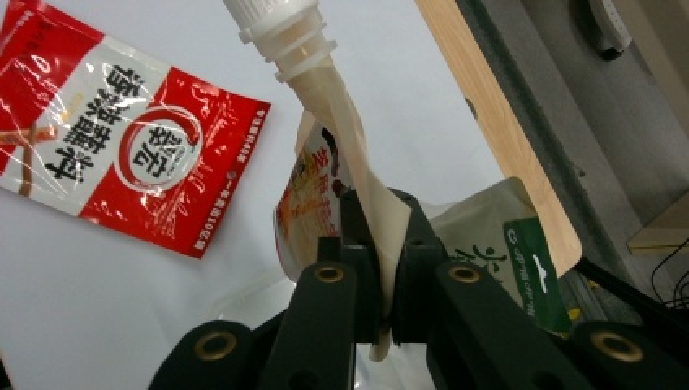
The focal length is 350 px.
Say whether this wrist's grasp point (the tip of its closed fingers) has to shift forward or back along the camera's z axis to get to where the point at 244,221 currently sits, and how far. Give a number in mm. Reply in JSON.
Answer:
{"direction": "forward", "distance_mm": 210}

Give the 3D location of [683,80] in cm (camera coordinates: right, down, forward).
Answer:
(101.2, -34.0, 104.8)

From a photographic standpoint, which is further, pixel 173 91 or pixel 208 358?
pixel 173 91

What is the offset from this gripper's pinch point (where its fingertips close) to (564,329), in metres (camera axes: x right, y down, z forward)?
(0.126, 0.076, 0.101)

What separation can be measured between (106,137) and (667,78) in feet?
4.774

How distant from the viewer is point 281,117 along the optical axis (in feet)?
1.170

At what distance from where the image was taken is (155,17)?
337mm

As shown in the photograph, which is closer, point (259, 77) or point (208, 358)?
point (208, 358)

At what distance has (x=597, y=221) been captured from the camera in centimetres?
132.3

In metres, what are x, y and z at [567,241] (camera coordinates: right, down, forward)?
(0.301, 0.063, 0.472)

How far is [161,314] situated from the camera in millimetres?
284

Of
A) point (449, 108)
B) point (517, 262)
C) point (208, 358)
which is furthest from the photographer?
point (449, 108)

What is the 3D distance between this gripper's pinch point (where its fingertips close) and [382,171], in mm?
273

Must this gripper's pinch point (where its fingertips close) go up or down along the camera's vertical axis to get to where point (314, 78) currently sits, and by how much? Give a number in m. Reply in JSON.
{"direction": "up", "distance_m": 0.035}

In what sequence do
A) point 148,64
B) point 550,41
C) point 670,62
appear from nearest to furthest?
point 148,64 < point 670,62 < point 550,41

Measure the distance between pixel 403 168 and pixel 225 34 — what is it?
0.232 metres

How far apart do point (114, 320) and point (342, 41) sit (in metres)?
0.349

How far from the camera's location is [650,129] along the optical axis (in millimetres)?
1547

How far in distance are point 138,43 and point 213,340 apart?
14.12 inches

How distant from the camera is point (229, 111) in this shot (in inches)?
13.15

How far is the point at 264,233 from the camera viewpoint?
0.326 meters

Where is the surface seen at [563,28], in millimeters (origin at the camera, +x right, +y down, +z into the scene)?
(941, -713, 1502)

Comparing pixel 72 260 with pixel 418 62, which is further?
pixel 418 62

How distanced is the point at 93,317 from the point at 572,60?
5.900ft

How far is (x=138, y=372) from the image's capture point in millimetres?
271

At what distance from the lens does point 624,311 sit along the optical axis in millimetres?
1256

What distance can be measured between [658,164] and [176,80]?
1.924 m
